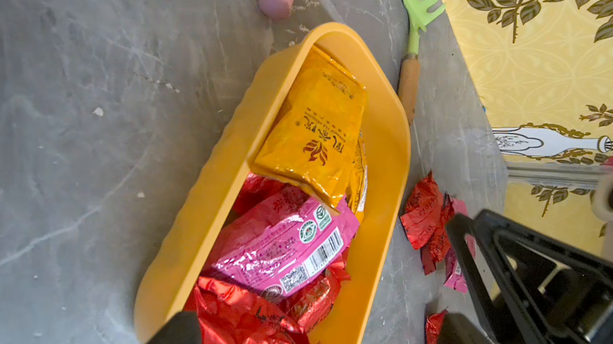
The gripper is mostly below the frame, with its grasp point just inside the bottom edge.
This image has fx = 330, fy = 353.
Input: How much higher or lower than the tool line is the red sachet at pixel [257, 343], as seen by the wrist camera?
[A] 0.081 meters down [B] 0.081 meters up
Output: [A] 0.081 meters down
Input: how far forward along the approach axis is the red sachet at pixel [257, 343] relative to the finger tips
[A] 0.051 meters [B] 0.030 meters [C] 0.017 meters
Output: [A] 0.051 meters
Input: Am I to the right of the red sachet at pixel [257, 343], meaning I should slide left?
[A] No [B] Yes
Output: [B] Yes
